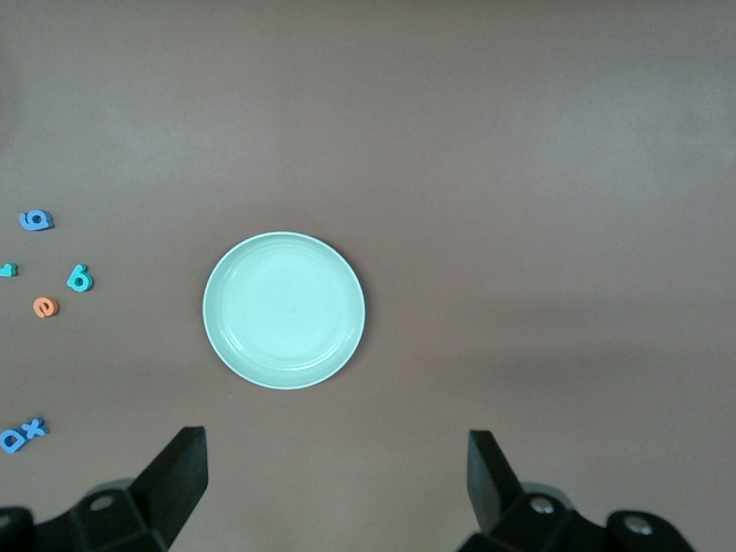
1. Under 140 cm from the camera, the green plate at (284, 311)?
yes
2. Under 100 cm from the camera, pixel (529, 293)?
yes
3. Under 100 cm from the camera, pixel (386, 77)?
yes
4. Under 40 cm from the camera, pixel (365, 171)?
no
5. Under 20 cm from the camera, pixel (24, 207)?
no
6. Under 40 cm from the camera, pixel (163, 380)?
no
